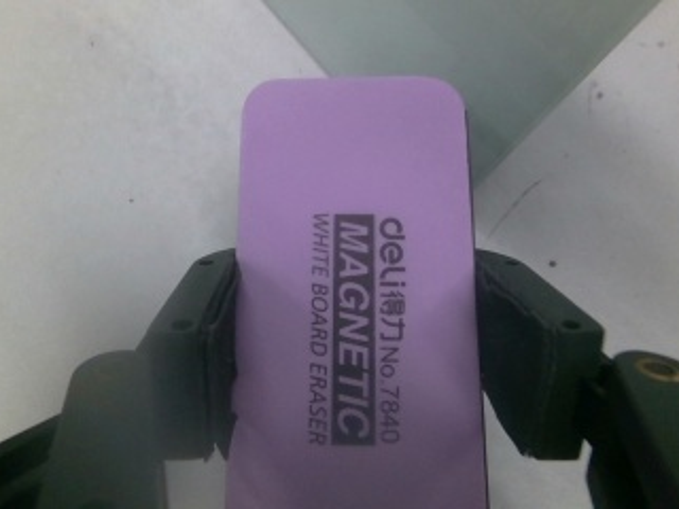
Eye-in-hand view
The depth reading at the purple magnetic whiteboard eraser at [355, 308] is 89 millimetres.
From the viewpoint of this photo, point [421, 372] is 87 millimetres away.
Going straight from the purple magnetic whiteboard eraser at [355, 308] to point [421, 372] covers 17 millimetres.
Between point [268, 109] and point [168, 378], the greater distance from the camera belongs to point [268, 109].
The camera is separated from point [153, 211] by 150 millimetres.
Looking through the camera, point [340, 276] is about 90 millimetres away.
